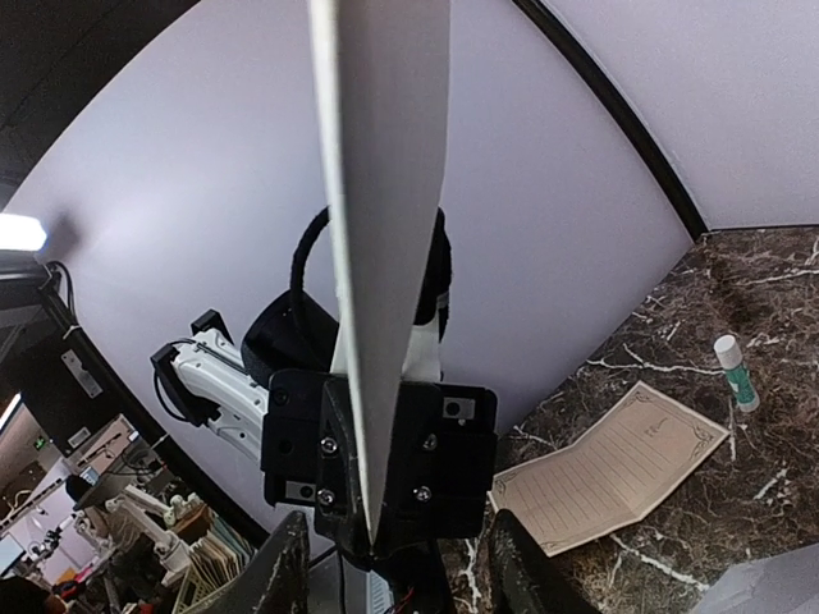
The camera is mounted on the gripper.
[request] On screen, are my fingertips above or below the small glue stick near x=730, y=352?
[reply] below
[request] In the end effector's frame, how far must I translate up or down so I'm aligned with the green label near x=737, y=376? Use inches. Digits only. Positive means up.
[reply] -4.5
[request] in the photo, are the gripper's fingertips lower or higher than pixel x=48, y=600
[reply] higher
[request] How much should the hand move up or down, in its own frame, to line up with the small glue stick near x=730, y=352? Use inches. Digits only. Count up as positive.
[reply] -3.5
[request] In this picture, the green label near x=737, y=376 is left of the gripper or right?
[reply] right
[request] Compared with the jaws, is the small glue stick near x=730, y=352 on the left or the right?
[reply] right
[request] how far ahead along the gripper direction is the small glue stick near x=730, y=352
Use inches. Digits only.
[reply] 8.4
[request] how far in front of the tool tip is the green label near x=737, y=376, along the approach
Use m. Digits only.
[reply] 0.208
